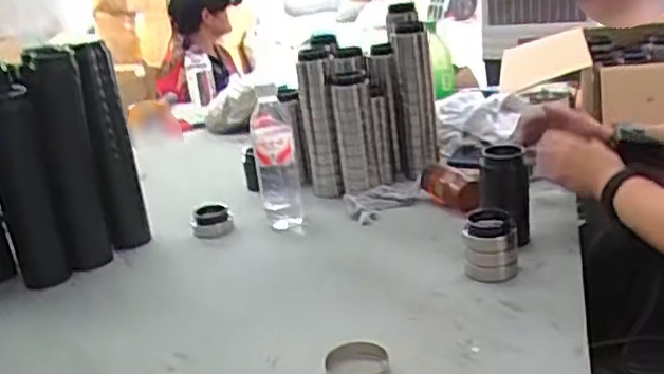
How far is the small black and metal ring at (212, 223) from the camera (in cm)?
110.9
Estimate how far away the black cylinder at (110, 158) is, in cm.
105.3
